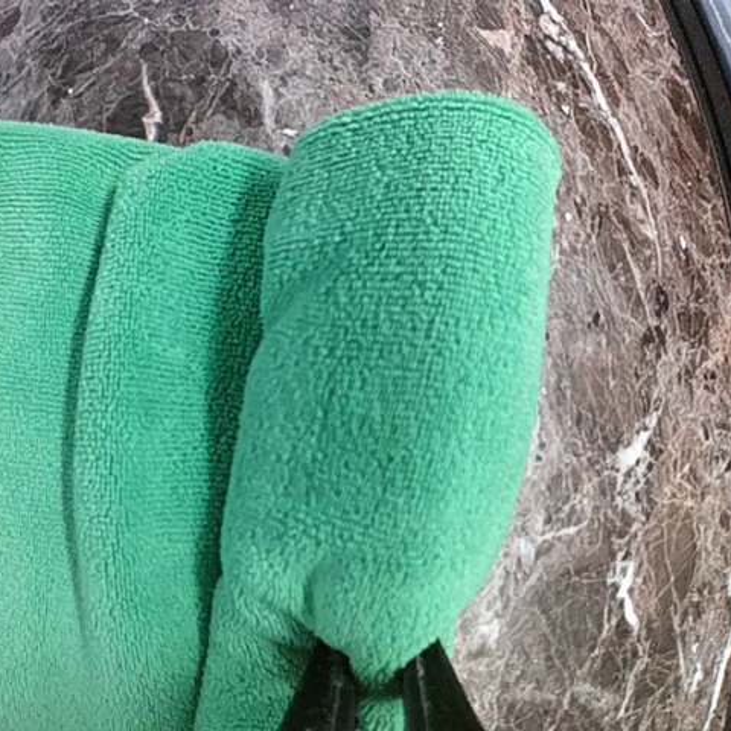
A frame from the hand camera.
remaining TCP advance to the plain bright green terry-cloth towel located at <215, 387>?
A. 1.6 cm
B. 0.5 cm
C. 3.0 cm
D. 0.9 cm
C
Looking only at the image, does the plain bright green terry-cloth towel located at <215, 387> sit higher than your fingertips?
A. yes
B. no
A
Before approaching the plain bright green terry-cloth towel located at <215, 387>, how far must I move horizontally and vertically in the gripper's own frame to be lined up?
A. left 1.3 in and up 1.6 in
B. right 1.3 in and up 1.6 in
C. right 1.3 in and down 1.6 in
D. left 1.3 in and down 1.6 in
A
